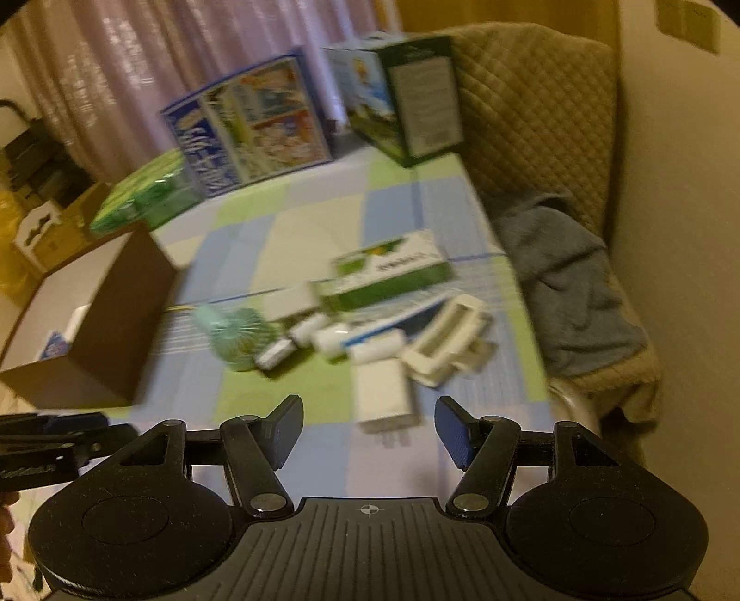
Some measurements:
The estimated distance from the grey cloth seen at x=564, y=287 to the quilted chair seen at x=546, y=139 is 32 centimeters.
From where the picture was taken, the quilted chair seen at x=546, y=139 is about 59 centimeters away.
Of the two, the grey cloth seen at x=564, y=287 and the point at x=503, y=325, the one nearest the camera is the point at x=503, y=325.
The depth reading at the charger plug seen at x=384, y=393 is 26 centimeters.
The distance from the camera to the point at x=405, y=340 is 29 centimeters.
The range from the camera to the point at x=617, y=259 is 78 centimeters.
